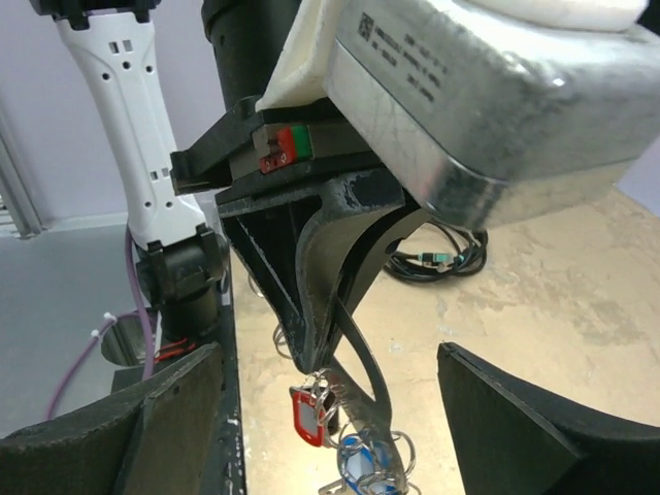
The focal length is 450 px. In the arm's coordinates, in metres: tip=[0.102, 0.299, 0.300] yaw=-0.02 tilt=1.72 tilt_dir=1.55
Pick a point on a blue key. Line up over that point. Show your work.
Blue key: at (371, 460)
Going straight down, the gripper lands at: (330, 332)
Error right in the picture ≈ 0.017 m
Error up in the picture ≈ -0.002 m
Picture right, in the arm's axes = (cos(yaw), sin(yaw)) = (cos(-0.02), sin(-0.02)) = (1.000, -0.020)
Picture up, in the arm's axes = (-sin(yaw), cos(yaw)) = (0.020, 1.000)
Move = error right · picture right + error up · picture up = 0.017 · (1.000, -0.020) + (-0.002) · (0.020, 1.000) = (0.017, -0.002) m
New position = tip + move = (0.102, 0.299) + (0.017, -0.002) = (0.119, 0.297) m
Length of the move = √(0.017² + (-0.002)²) = 0.017 m
Lined up already (within 0.02 m)? 0.017 < 0.02, so yes
